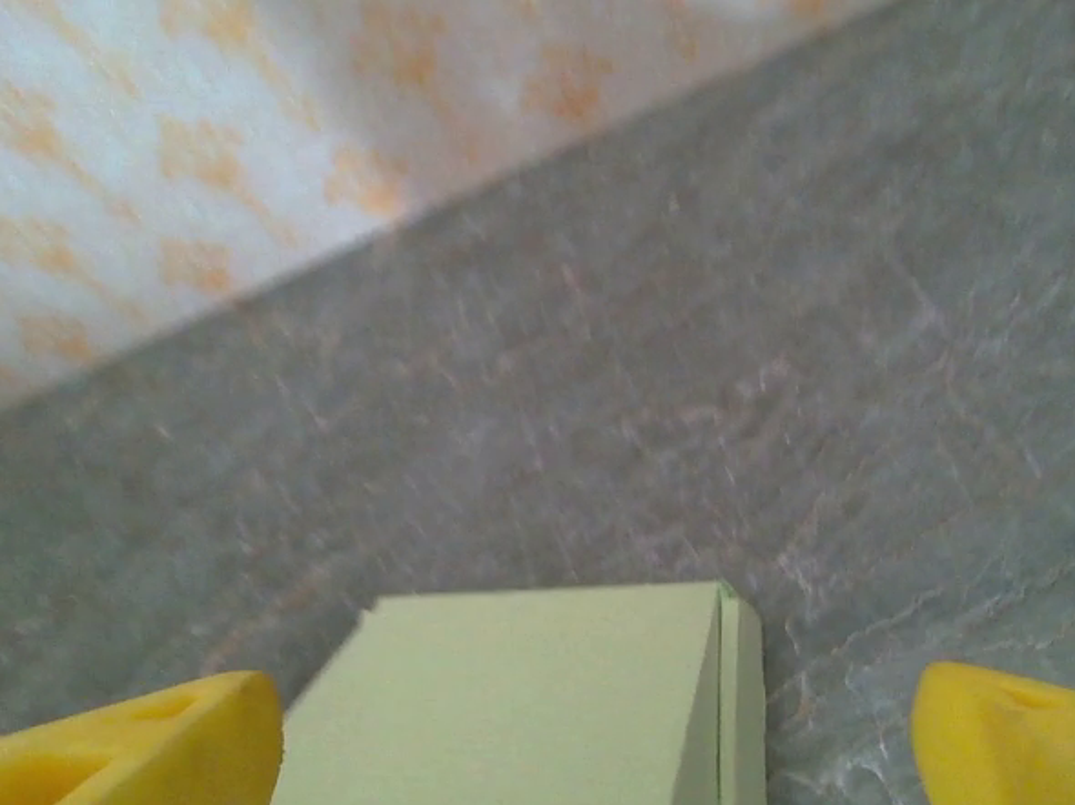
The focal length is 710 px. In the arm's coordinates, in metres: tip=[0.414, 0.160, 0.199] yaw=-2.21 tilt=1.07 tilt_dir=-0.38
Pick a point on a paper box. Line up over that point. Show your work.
Paper box: at (531, 731)
Going straight down, the gripper lands at: (821, 801)
Offset right in the picture ≈ -0.066 m
Offset up in the picture ≈ 0.015 m
Picture right, in the arm's axes = (cos(yaw), sin(yaw)) = (cos(-2.21), sin(-2.21)) = (-0.597, -0.803)
Picture up, in the arm's axes = (-sin(yaw), cos(yaw)) = (0.803, -0.597)
Move = offset right * picture right + offset up * picture up = -0.066 * (-0.597, -0.803) + 0.015 * (0.803, -0.597) = (0.051, 0.044) m
Target = tip + move = (0.414, 0.160) + (0.051, 0.044) = (0.465, 0.204) m
Length of the move = sqrt(0.051^2 + 0.044^2) = 0.067 m
Lined up to begin with (within 0.02 m)? 0.067 >= 0.02, so no
